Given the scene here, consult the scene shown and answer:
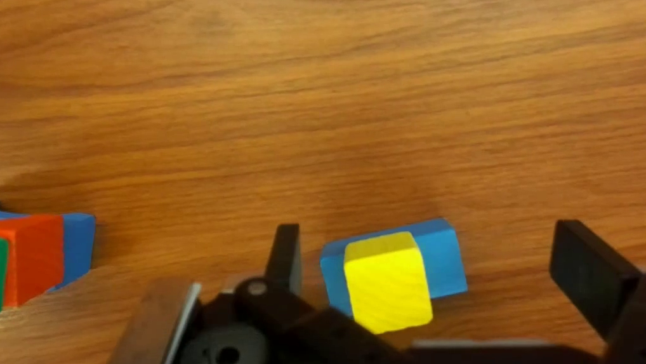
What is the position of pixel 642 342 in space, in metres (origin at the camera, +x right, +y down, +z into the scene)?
(0.061, 0.031, 0.086)

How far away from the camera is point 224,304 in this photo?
0.115m

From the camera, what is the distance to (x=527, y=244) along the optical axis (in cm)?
22.3

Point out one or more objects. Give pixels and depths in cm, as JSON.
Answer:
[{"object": "yellow block", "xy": [391, 291], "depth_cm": 17.2}]

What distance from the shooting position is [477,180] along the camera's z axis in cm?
22.2

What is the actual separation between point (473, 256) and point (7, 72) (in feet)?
0.796

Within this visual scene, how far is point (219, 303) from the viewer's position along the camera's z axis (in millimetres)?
116

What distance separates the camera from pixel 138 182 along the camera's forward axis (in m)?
0.236

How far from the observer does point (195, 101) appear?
22.8cm

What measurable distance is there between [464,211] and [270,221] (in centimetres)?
9.6

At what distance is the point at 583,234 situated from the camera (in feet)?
0.462

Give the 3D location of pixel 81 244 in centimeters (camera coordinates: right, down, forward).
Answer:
(-11.5, 3.0, 23.0)

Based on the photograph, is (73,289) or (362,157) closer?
(362,157)

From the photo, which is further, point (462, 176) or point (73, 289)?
point (73, 289)

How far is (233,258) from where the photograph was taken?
23.6cm

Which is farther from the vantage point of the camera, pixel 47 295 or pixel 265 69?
pixel 47 295

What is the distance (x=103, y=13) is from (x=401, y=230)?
0.173 m

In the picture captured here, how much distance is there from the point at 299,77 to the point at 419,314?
0.121 meters
